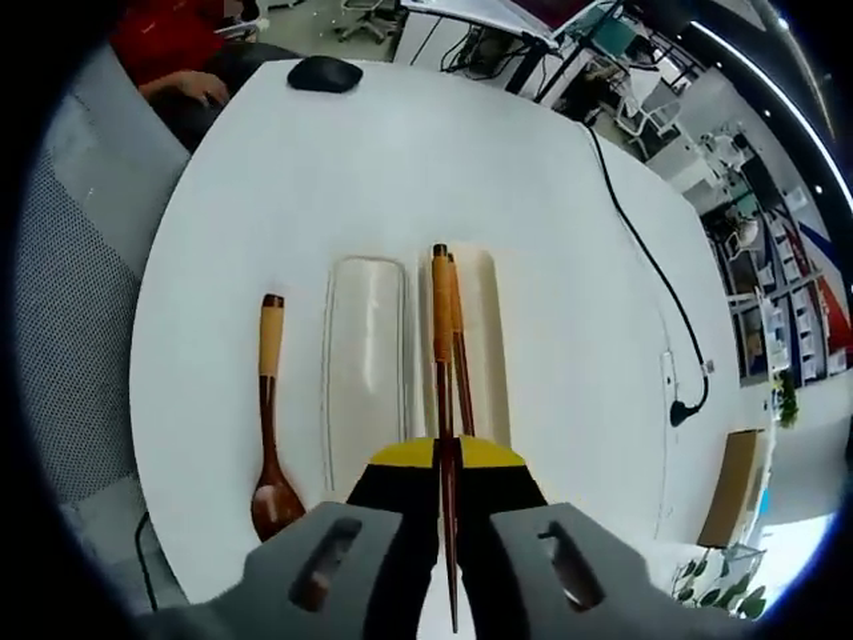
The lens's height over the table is 0.191 m.
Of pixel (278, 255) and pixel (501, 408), pixel (278, 255) is lower.
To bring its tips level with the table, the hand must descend 0.063 m.
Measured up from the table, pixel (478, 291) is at 0.015 m.
